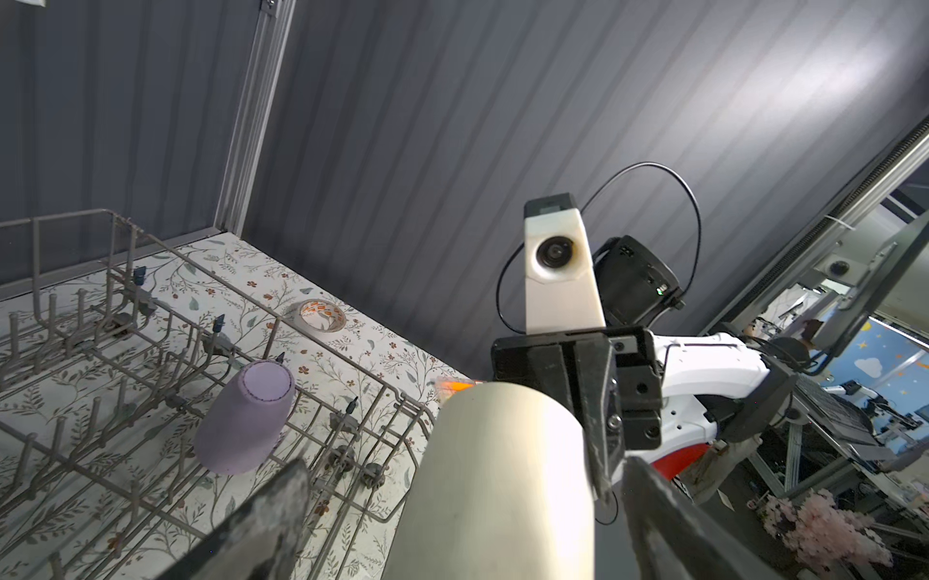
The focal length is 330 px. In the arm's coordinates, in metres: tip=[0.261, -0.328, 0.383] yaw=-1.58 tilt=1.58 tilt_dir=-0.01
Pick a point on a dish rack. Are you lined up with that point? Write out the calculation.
Dish rack: at (111, 466)
Going straight down, the gripper lands at: (427, 526)
Gap right in the image ≈ -0.224 m
Gap up in the image ≈ 0.165 m
Image right, in the arm's axes = (cos(yaw), sin(yaw)) = (cos(-1.58), sin(-1.58)) = (-0.009, -1.000)
Image up, in the arm's axes = (-sin(yaw), cos(yaw)) = (1.000, -0.009)
Move = gap right × image right + gap up × image up = -0.224 × (-0.009, -1.000) + 0.165 × (1.000, -0.009) = (0.167, 0.223) m
New position = tip + move = (0.261, -0.328) + (0.167, 0.223) = (0.428, -0.105) m
Distance to move = √(0.167² + 0.223²) = 0.279 m
Lined up (within 0.02 m)? 0.279 ≥ 0.02, so no
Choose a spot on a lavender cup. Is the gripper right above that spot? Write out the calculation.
Lavender cup: at (243, 421)
Going straight down, the gripper lands at: (427, 526)
Gap right in the image ≈ -0.116 m
Gap up in the image ≈ 0.170 m
Image right, in the arm's axes = (cos(yaw), sin(yaw)) = (cos(-1.58), sin(-1.58)) = (-0.009, -1.000)
Image up, in the arm's axes = (-sin(yaw), cos(yaw)) = (1.000, -0.009)
Move = gap right × image right + gap up × image up = -0.116 × (-0.009, -1.000) + 0.170 × (1.000, -0.009) = (0.171, 0.114) m
New position = tip + move = (0.261, -0.328) + (0.171, 0.114) = (0.432, -0.214) m
Distance to move = √(0.171² + 0.114²) = 0.206 m
Lined up (within 0.02 m)? 0.206 ≥ 0.02, so no
